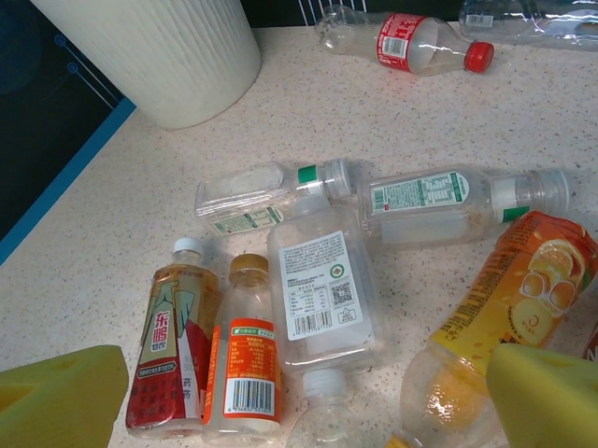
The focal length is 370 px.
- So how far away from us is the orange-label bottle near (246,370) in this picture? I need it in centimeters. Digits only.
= 27
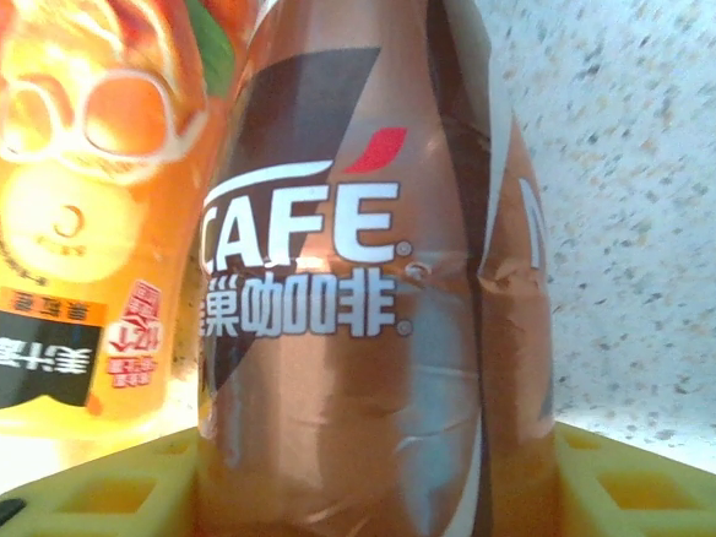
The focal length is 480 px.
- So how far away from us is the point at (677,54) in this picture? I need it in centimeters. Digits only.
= 13
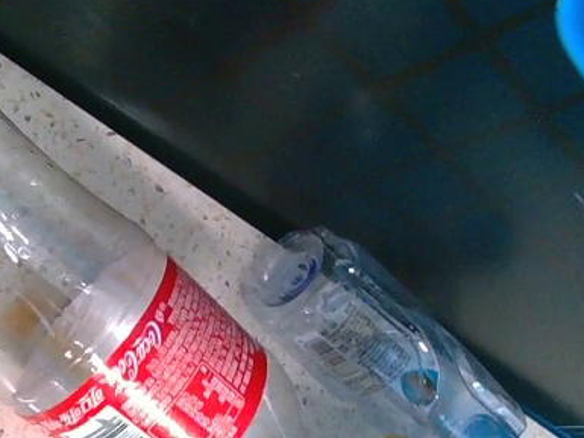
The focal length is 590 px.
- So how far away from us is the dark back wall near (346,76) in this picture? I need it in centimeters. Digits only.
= 20
